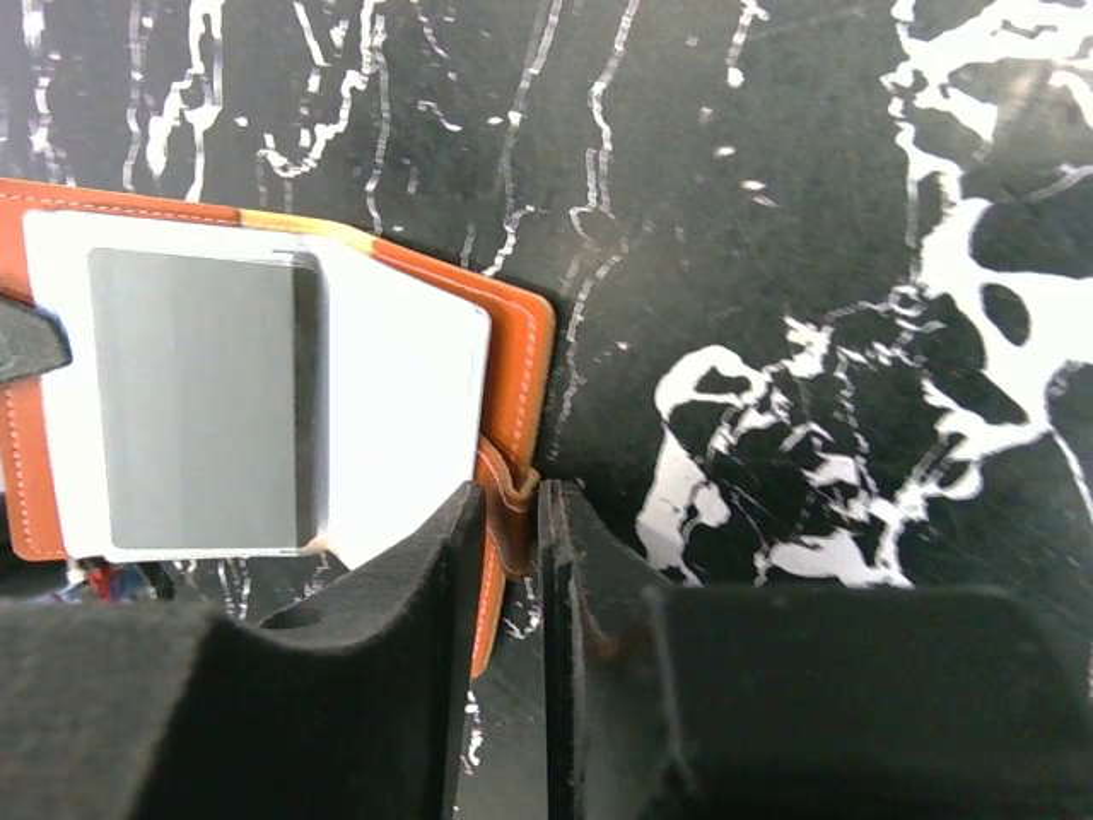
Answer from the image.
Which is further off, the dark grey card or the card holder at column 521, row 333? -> The dark grey card.
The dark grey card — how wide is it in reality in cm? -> 5.2cm.
